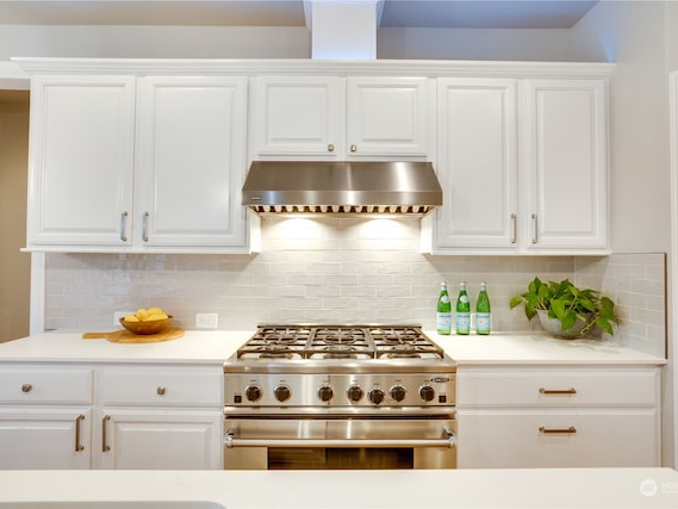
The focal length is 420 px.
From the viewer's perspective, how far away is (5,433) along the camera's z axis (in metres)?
1.94

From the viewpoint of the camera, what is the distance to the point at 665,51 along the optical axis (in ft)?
6.25

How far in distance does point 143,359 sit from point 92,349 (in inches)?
14.0

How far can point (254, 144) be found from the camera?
224cm

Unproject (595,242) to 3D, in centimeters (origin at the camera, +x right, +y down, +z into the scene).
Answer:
(136, -6, 224)

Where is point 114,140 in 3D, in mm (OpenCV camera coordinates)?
(-1176, -601, 2255)

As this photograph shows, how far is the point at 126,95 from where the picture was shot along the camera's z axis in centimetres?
226

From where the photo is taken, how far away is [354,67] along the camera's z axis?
7.35 feet

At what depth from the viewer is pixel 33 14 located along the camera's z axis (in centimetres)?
254

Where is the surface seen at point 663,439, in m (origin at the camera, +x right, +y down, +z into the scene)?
(1.47, 0.84, 1.89)

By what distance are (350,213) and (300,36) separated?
1.16 meters

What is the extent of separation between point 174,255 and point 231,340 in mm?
659

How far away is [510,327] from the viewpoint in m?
2.56

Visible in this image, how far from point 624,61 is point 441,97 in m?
0.95

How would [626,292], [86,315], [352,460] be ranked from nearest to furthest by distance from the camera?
[352,460]
[626,292]
[86,315]

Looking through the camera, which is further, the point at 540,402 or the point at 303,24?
the point at 303,24

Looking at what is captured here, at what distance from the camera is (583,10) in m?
2.46

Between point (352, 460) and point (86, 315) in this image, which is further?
point (86, 315)

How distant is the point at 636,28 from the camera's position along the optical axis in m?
2.09

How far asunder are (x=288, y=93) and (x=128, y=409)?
5.63 ft

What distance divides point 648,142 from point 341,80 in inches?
60.4

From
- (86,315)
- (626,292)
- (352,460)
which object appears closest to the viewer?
(352,460)
